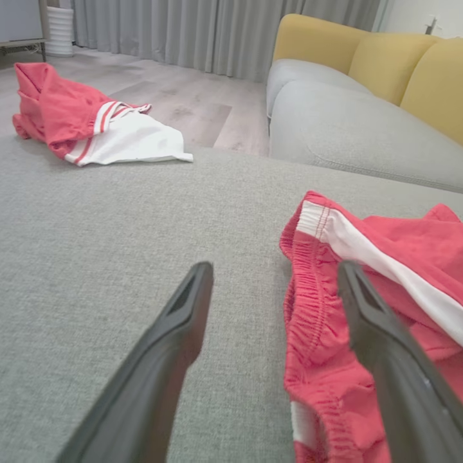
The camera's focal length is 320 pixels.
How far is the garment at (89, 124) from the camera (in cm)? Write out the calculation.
Real span ≈ 17.1 cm
Edge pixels: (20, 97), (173, 158)
Span in pixels = √((173 − 20)² + (158 − 97)²) = 165 px
Distance from the camera = focal length × real span / span in pixels = 320 × 17.1 / 165 = 33.2 cm
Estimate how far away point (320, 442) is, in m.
0.14
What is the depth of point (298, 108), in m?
0.99
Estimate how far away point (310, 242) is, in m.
0.21
